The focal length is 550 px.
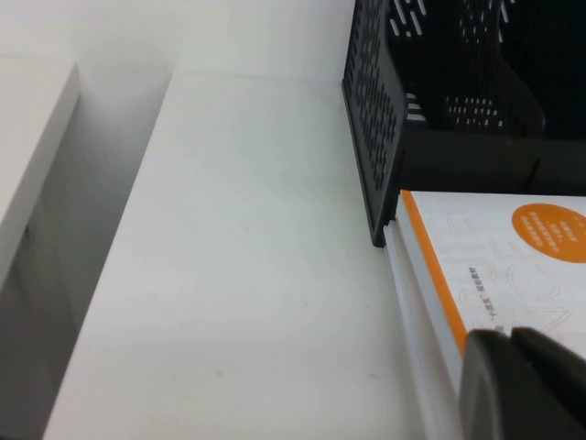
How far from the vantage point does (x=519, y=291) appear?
0.280m

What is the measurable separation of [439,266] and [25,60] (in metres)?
0.491

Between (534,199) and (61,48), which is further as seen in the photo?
(61,48)

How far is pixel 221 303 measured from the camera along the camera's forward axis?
0.344 metres

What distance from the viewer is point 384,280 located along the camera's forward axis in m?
0.376

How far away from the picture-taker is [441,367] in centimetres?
28.4

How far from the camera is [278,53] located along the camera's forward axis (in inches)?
22.86

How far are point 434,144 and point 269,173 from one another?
0.159 m

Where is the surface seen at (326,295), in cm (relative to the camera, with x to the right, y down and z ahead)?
(2.4, 4.4, 36.0)

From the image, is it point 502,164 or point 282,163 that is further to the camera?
point 282,163

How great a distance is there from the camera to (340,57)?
58.5 centimetres

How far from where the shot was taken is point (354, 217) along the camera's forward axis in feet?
1.400

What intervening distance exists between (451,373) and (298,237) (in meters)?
0.167

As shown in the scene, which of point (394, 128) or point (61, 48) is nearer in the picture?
point (394, 128)

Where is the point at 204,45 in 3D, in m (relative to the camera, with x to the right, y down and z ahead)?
(-0.087, -0.187, 0.571)

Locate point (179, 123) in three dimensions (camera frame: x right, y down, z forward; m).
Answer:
(-0.102, -0.096, 0.510)

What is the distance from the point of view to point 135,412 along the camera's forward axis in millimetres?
284

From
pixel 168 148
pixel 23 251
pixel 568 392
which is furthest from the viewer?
pixel 23 251

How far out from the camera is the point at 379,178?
0.399 meters

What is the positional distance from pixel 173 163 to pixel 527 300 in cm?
29.4

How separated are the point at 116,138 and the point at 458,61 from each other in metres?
0.384

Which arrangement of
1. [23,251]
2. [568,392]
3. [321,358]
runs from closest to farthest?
1. [568,392]
2. [321,358]
3. [23,251]

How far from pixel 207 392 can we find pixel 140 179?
203 millimetres
